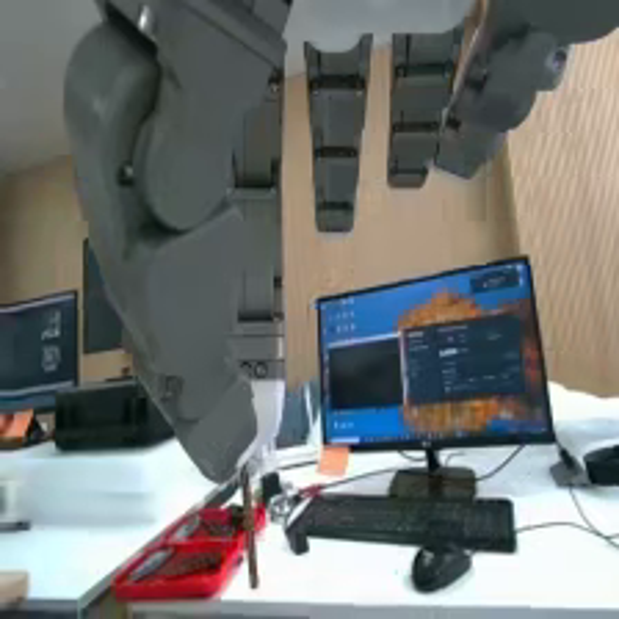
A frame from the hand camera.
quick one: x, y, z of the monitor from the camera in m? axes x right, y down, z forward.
0.338, 0.090, 0.908
